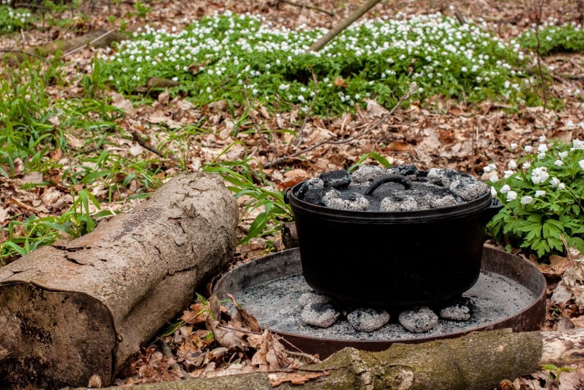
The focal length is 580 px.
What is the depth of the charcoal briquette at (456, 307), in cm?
312.3
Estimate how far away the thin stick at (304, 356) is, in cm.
283.6
